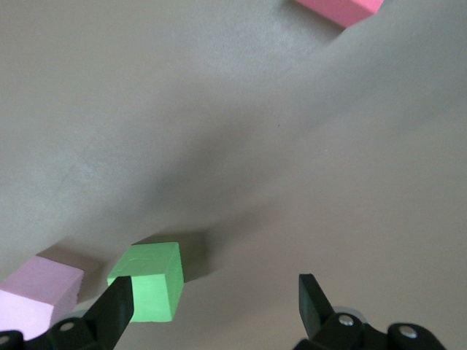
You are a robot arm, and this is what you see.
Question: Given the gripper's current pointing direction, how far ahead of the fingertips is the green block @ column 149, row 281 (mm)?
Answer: 113 millimeters

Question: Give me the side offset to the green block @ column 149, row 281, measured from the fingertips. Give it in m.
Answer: left: 0.074 meters

